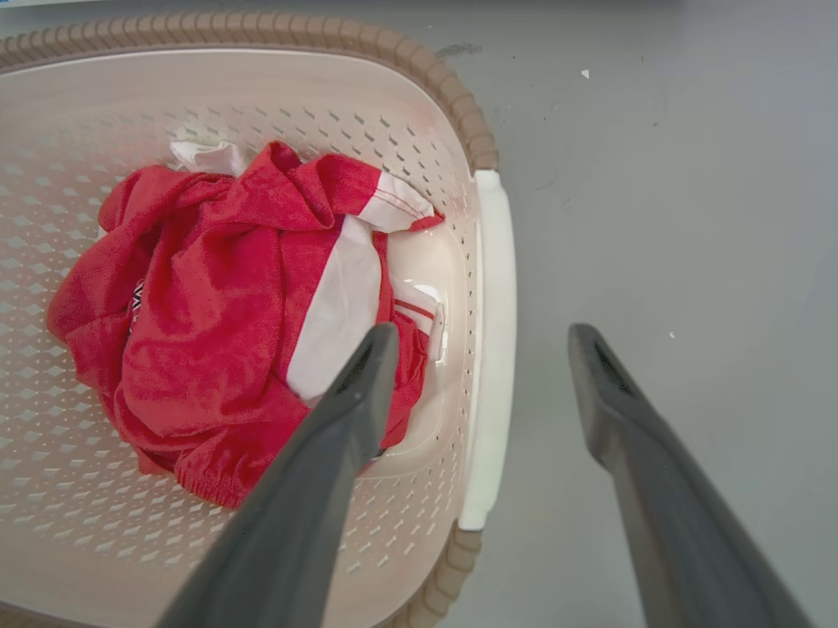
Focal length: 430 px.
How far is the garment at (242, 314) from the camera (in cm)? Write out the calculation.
Physical size ≈ 23.2 cm
Opposite edges: (87, 251), (421, 386)
Size in the image = √((421 − 87)² + (386 − 251)²) = 360 px
Distance = focal length × physical size ÷ size in the image = 430 × 23.2 ÷ 360 = 27.7 cm
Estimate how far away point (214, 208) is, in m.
0.271
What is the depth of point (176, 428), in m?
0.254
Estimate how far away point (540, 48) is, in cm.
32.7
